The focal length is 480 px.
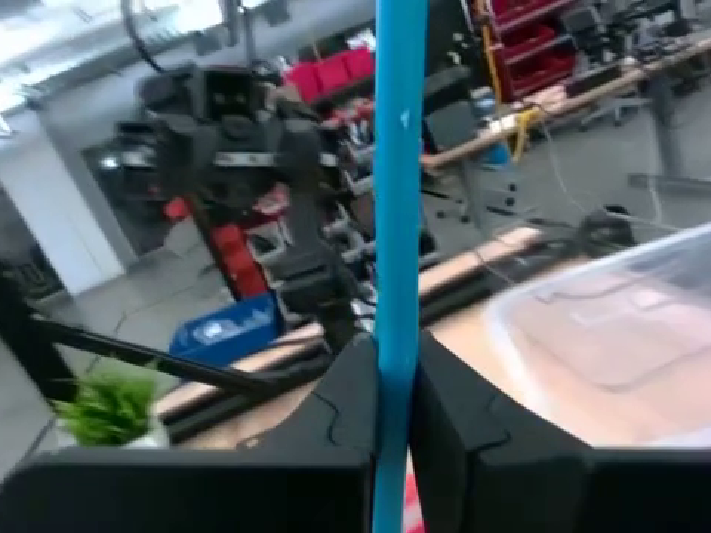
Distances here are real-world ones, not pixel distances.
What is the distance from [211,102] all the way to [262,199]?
90 mm

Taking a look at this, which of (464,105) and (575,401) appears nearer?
(575,401)

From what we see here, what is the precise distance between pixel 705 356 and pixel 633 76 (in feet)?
7.802

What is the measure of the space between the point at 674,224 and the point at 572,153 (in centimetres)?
186.1

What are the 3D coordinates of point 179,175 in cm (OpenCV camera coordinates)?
(-13.1, -6.8, 35.1)

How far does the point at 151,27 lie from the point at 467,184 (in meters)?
3.430

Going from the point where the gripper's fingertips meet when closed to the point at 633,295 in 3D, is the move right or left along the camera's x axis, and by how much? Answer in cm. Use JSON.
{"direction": "right", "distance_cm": 21.9}

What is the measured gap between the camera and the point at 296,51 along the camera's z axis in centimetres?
463.2

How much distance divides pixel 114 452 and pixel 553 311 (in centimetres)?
38.8

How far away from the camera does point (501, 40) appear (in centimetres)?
443.4

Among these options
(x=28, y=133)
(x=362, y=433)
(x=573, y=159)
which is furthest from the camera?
(x=28, y=133)

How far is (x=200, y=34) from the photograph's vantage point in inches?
177.72

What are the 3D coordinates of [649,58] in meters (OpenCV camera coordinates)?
(1.458, -1.034, 2.418)

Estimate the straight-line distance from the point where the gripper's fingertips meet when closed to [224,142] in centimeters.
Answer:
30.7

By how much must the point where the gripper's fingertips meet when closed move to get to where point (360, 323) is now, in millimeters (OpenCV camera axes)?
(0, 61, 565)

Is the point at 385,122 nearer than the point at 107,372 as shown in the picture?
Yes

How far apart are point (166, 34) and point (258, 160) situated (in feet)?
15.916

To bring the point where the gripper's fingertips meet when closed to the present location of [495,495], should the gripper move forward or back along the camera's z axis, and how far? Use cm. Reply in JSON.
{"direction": "back", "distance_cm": 5.6}

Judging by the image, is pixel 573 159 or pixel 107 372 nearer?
pixel 107 372

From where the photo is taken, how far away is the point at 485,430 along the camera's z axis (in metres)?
0.063

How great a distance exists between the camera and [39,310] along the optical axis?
0.564 m

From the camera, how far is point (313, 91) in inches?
83.56

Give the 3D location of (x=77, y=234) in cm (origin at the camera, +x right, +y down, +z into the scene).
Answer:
(-282.9, -32.4, 473.1)

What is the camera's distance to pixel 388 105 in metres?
0.075

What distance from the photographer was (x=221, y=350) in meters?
2.187

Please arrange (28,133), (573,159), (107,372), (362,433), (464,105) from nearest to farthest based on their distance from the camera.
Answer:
(362,433), (107,372), (464,105), (573,159), (28,133)

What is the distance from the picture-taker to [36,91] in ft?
14.423
